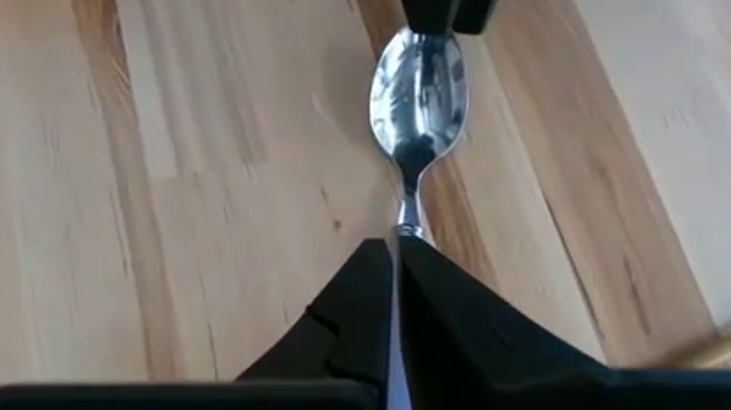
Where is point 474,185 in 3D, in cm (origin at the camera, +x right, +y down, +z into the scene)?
(3.8, -0.7, 20.5)

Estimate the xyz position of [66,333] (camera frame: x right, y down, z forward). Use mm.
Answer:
(-92, 39, 172)

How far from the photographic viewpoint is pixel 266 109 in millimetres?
199

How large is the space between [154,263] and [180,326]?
22 millimetres

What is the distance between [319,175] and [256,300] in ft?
0.154

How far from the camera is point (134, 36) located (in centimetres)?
19.7

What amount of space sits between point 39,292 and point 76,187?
0.035 metres

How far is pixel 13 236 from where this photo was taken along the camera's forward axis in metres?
0.176

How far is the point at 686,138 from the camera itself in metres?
0.224

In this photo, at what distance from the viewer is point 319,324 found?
7.1 centimetres

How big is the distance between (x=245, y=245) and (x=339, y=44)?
0.082 metres

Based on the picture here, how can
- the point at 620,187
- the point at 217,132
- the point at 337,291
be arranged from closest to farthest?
1. the point at 337,291
2. the point at 217,132
3. the point at 620,187

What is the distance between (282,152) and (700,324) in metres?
0.157

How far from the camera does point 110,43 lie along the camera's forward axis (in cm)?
19.5

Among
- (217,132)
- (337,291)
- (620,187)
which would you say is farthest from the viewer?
(620,187)

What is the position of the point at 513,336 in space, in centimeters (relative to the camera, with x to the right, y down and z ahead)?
(1.7, 1.5, 6.9)

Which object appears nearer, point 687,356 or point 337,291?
point 337,291

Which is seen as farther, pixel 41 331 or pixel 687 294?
pixel 687 294

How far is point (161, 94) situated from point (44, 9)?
5.4cm

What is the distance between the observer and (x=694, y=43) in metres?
0.235

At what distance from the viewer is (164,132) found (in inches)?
7.53

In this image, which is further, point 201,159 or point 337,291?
point 201,159

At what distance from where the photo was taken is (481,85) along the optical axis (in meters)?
0.215
